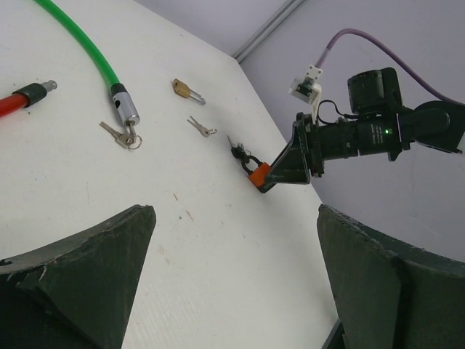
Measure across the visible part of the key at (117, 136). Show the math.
Real size: about 3.8 cm
Opposite edges: (101, 126), (130, 144)
Size in the image = sqrt((130 - 101)^2 + (144 - 126)^2) = 34 px
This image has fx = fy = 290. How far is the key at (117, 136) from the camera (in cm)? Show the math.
Depth = focal length * real size / size in the image = 290 * 3.8 / 34 = 32.4 cm
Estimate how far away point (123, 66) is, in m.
0.416
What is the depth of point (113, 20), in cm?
46.5
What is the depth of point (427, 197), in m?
0.654
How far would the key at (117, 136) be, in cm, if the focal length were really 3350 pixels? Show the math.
Depth = focal length * real size / size in the image = 3350 * 3.8 / 34 = 374.4 cm
